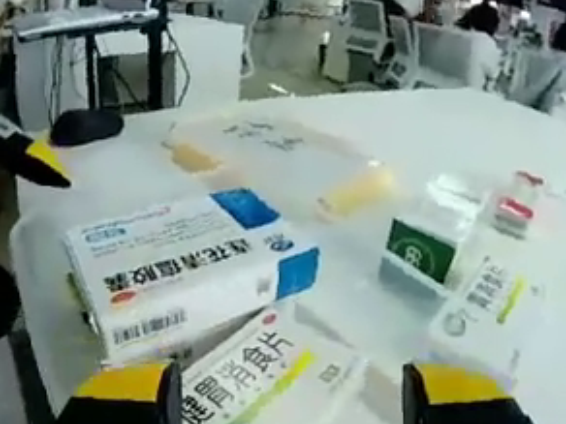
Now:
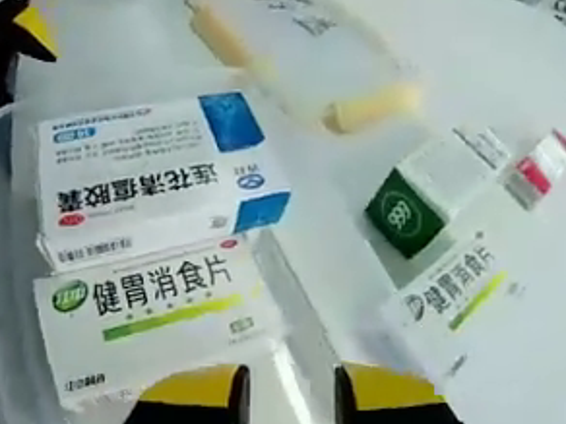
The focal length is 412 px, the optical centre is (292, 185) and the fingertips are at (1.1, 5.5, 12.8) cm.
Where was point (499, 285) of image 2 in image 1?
[522, 288]
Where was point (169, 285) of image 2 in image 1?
[244, 374]
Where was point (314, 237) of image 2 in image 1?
[344, 300]
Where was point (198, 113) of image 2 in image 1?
[215, 206]
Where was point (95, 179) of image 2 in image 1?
[138, 263]
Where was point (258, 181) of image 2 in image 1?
[288, 244]
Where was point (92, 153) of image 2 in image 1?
[127, 246]
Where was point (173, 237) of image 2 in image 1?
[225, 305]
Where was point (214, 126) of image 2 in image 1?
[232, 213]
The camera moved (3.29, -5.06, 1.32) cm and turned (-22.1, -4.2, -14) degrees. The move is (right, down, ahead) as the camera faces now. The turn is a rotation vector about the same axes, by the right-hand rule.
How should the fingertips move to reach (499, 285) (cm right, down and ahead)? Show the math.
In image 1: (522, 288)
Lens distortion: too large to triangulate
Depth ≈ 23.8 cm
Right of the camera ≈ 13.5 cm
Down from the camera ≈ 6.5 cm
Offset = (right, down, depth) - fingertips = (13.5, 6.5, 23.8) - (1.1, 5.5, 12.8) = (12.4, 1.0, 11.0) cm
Between the fingers? no
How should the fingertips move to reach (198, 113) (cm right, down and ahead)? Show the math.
In image 1: (215, 206)
Lens distortion: small
Without the rotation = (215, 206) rotated by (22.1, 4.2, 14) degrees = (259, 27)
Parallax in y = 27 - 113 = -86 px
Pixels from centre = 27 - 185 = -158 px
Depth = (focal length × move down - pixels from centre × move ahead) / parallax = (412 × (-5.06) - (-158) × 1.32) / (-86) = (-2084.72 - (-208.56)) / (-86) = -1876.16 / (-86) = 21.8 cm
Right of the camera ≈ -5.1 cm
Down from the camera ≈ -3.9 cm
Offset = (right, down, depth) - fingertips = (-5.1, -3.9, 21.8) - (1.1, 5.5, 12.8) = (-6.2, -9.4, 9.0) cm
Between the fingers? no
